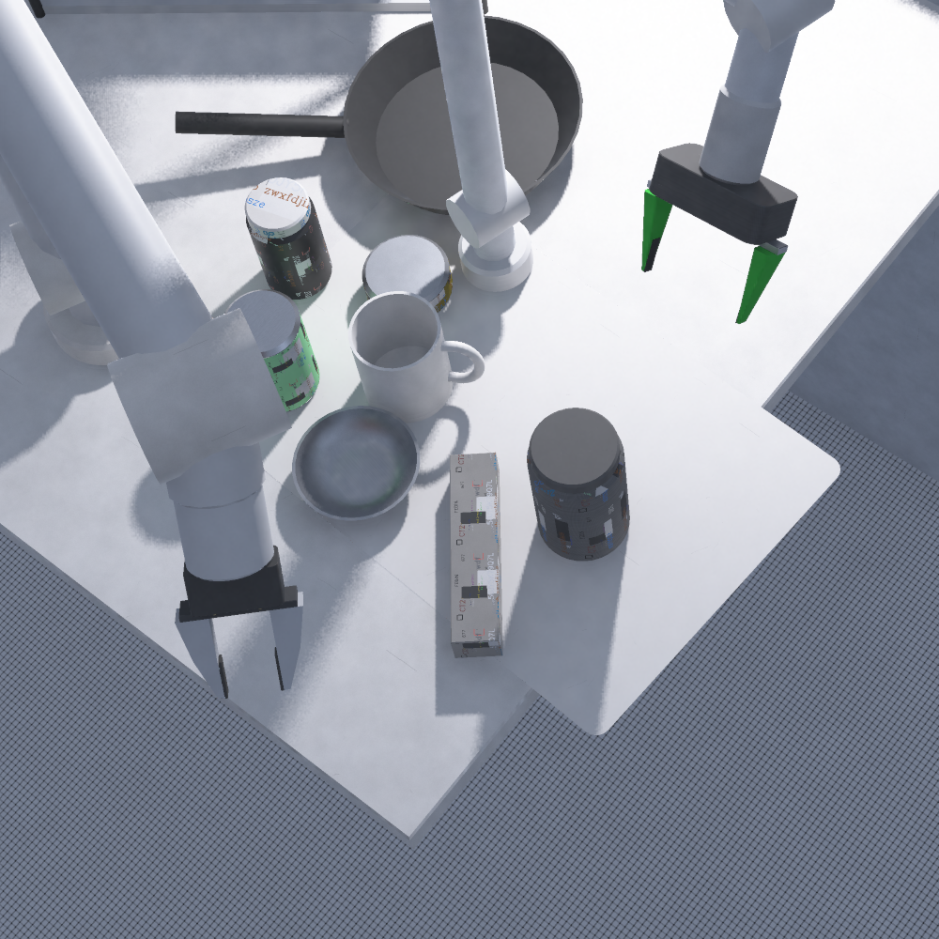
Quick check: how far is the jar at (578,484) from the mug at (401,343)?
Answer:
Around 0.32 meters
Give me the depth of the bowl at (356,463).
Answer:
Around 1.91 meters
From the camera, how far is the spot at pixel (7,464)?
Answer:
Around 1.95 meters
